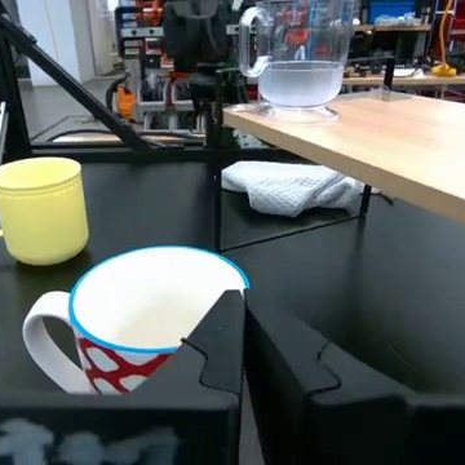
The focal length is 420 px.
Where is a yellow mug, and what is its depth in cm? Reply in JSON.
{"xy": [38, 207], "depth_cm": 38.8}
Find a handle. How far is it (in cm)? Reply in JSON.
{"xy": [49, 308], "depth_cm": 21.0}
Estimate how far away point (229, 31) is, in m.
0.50
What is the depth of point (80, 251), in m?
0.45
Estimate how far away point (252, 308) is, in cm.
9.1
